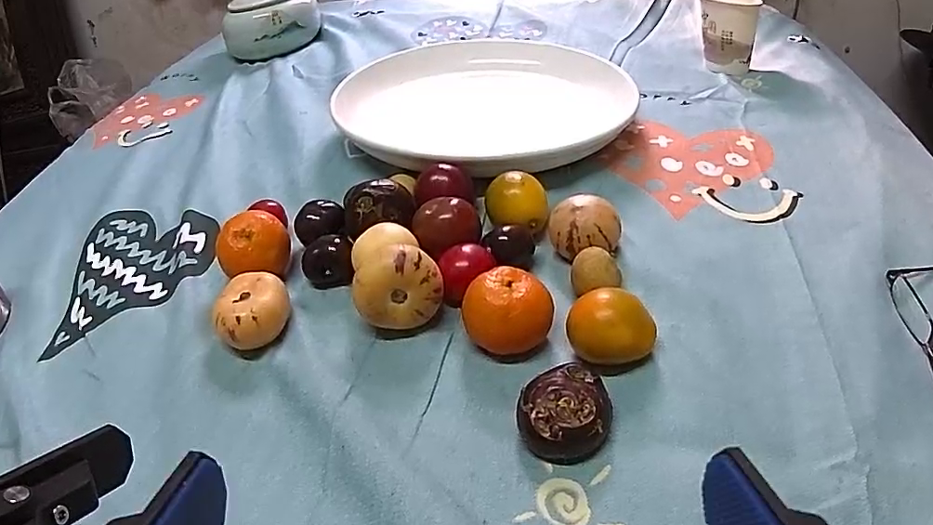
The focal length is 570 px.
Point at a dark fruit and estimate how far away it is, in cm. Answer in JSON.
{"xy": [566, 413], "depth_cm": 23.1}
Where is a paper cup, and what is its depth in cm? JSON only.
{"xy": [731, 15], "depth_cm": 48.9}
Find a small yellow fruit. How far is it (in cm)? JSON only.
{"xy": [251, 312], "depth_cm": 28.2}
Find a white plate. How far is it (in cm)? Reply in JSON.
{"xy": [488, 107], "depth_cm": 48.7}
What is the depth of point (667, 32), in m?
0.64
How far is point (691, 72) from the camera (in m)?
0.52
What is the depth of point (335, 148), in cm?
46.0
